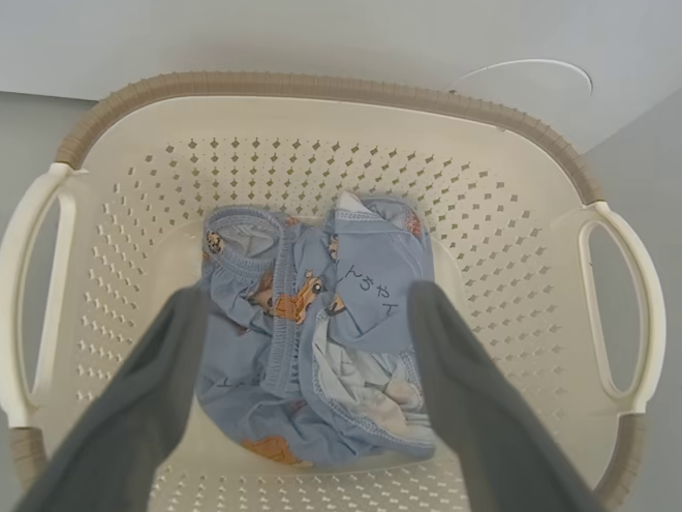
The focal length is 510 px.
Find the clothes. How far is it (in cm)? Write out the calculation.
Location: (312, 354)
Opposite edges: (314, 225), (317, 468)
Apparent size = sqrt((317 - 314)**2 + (468 - 225)**2) = 243 px
Real size ~ 15.0 cm
Distance = focal length * real size / apparent size = 510 * 15.0 / 243 = 31.5 cm
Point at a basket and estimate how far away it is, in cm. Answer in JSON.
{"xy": [322, 88], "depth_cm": 27.2}
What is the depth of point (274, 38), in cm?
28.8
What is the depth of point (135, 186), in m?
0.276
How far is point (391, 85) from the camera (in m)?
0.285
